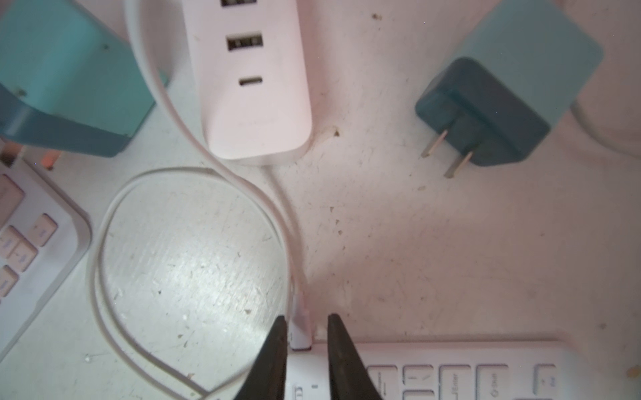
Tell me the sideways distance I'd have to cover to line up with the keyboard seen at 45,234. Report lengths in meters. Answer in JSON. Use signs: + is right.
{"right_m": -0.132}

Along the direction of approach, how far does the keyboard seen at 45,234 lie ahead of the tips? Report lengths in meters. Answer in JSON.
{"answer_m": 0.028}

